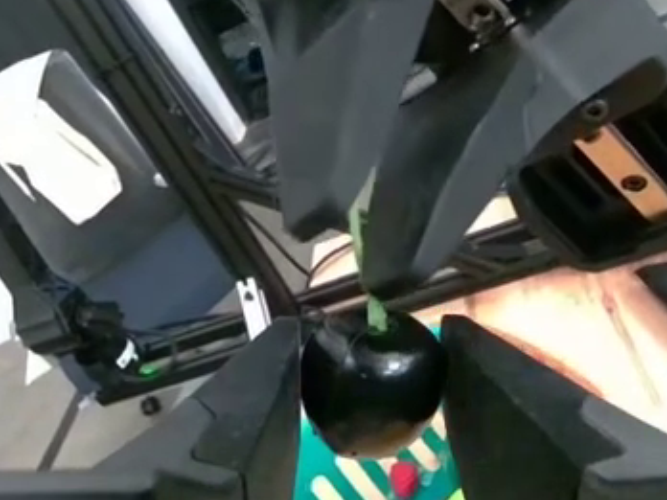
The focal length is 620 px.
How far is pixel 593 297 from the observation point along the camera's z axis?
564 millimetres

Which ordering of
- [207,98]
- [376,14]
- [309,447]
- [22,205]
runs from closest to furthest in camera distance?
1. [376,14]
2. [309,447]
3. [22,205]
4. [207,98]

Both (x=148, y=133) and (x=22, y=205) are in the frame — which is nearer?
(x=148, y=133)

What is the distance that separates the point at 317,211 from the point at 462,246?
1.736 ft

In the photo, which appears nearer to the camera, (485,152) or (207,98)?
(485,152)

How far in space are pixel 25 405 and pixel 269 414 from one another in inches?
116.14

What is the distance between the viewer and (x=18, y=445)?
2403 mm

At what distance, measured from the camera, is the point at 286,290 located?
0.668m

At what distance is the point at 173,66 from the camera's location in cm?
348.2

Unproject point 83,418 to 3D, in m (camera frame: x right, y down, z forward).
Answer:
(-0.953, 0.642, 2.346)

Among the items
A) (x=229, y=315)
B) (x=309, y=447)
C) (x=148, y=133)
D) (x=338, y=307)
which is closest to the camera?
(x=309, y=447)

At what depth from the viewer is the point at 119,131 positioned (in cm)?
180.2

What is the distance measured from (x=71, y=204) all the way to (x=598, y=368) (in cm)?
155.8

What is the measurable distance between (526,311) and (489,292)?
0.159ft

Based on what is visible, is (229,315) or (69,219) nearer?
(229,315)

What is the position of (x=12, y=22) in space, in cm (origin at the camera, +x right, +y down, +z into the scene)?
(-152.4, -108.2, 286.7)

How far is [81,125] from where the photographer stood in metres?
1.733

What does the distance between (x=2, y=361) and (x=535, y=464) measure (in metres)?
3.479

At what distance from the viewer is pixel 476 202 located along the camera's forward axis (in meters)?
0.120

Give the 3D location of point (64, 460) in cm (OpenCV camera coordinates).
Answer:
(-95.8, 74.9, 218.9)

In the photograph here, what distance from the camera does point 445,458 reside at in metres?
0.498

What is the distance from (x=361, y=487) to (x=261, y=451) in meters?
0.447

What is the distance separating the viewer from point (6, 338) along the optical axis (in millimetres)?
3280
